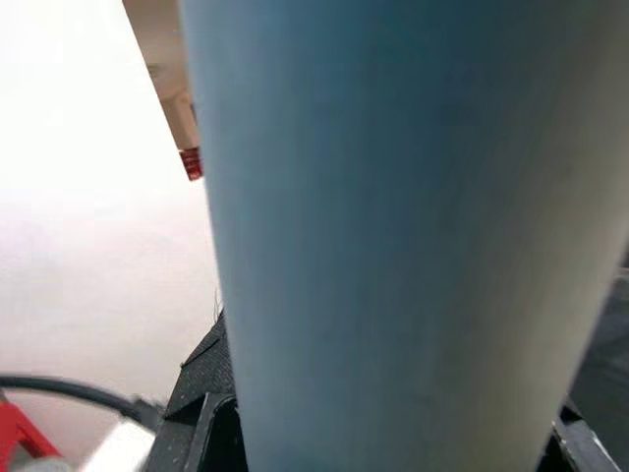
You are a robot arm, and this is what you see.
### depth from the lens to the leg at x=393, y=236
The distance between the lens and the leg at x=393, y=236 is 4.5 centimeters.

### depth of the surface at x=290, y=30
The distance between the lens and the surface at x=290, y=30 is 4.0 centimeters.

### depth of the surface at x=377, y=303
The distance between the lens and the surface at x=377, y=303 is 4.9 centimeters.

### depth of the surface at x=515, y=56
The distance between the lens and the surface at x=515, y=56 is 3.8 centimeters.

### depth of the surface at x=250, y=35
The distance between the lens and the surface at x=250, y=35 is 4.3 centimeters.

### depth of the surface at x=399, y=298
The distance between the lens and the surface at x=399, y=298 is 4.8 centimeters.

